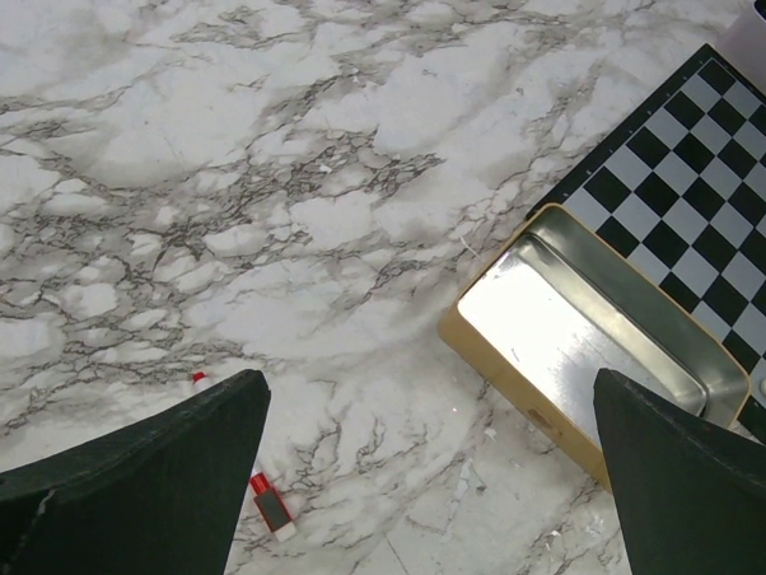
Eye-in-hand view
Checking alignment with the board at x=729, y=209: does the arm go left or right?
=> Right
gripper pushed 40 centimetres where it points... still short of the board at x=729, y=209? Reply YES or NO.
=> NO
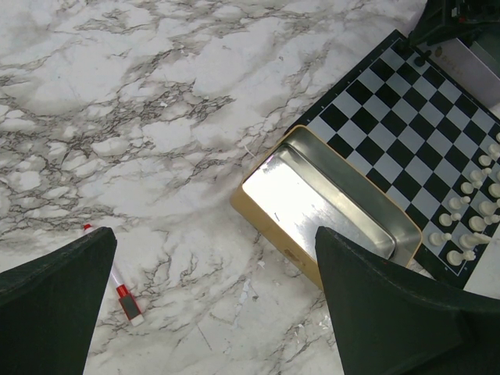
Checking alignment with the board at x=398, y=119: does the arm go left or right?
=> Right
gripper pushed 60 centimetres where it points... still short of the board at x=398, y=119? Reply YES or NO.
=> NO
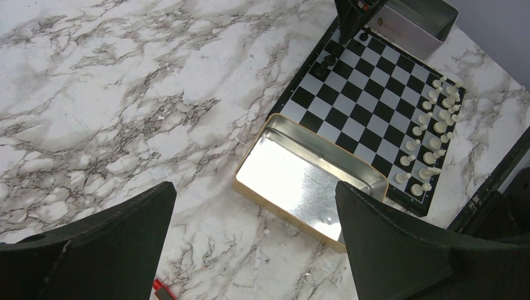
Checking alignment with the board at x=355, y=103: does the arm go left or right?
=> Right
gripper pushed 20 centimetres where it points... still short of the board at x=355, y=103? Reply YES or NO.
=> YES
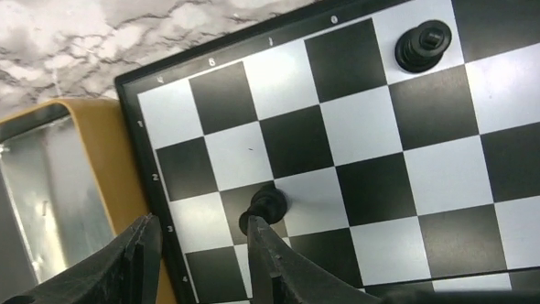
Checking alignment with the board at x=433, y=167: does the arm go left or right?
=> Right
gripper pushed 6 centimetres where it points... still short of the board at x=433, y=167? Reply YES or NO.
=> NO
